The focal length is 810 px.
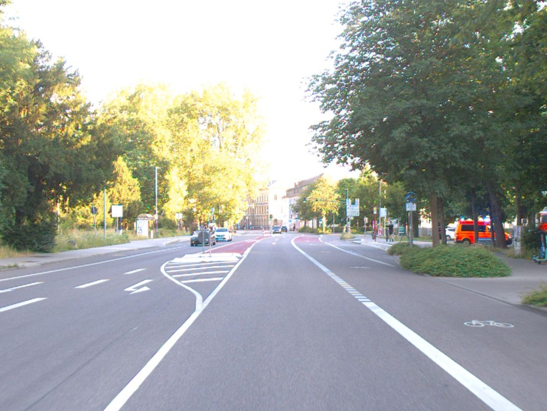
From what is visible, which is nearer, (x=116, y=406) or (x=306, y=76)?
(x=116, y=406)

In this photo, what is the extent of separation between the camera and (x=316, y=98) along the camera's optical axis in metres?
31.6

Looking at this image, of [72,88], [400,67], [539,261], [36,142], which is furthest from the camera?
[72,88]

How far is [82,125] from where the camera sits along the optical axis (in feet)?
149

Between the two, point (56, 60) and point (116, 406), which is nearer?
point (116, 406)

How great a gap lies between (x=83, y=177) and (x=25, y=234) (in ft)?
18.1

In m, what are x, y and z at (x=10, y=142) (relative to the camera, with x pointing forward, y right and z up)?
(43.85, -14.19, 3.23)

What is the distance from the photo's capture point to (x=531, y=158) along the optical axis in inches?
1319

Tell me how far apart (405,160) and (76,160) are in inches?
812

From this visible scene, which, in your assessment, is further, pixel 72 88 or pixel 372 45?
pixel 72 88

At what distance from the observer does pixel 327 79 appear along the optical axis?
31.4 metres

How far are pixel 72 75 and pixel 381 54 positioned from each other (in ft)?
68.0

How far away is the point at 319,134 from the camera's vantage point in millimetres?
32106

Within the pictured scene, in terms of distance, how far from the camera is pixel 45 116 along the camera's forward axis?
148ft

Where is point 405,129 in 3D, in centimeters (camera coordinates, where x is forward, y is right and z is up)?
(2821, 465, 254)

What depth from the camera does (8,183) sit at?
4210 cm

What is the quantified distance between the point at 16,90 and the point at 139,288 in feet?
73.8

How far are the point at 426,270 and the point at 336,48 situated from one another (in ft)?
28.8

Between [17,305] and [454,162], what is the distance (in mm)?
17203

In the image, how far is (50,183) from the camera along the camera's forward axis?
45268mm

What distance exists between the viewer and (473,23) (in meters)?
13.1

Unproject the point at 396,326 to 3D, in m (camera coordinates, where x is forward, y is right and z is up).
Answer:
(12.36, 1.90, -1.78)

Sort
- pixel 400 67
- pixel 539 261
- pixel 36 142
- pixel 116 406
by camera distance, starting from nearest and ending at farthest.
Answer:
pixel 116 406 → pixel 400 67 → pixel 539 261 → pixel 36 142
